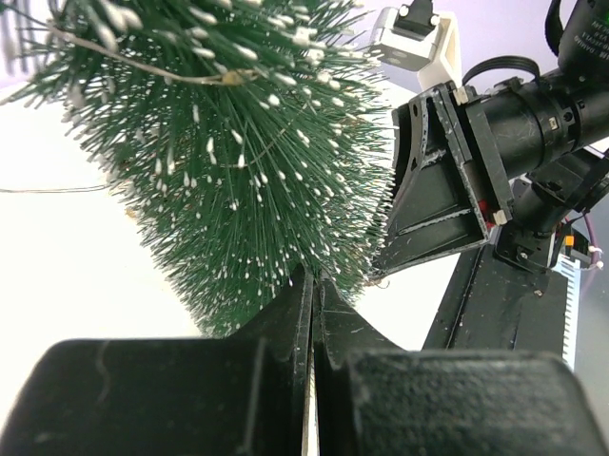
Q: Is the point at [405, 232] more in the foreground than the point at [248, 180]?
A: No.
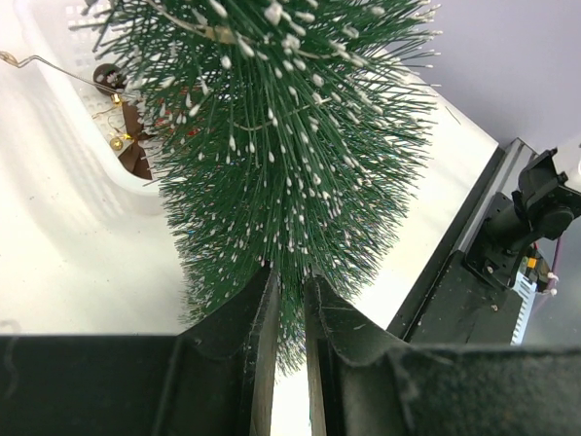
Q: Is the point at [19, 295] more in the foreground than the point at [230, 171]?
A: No.
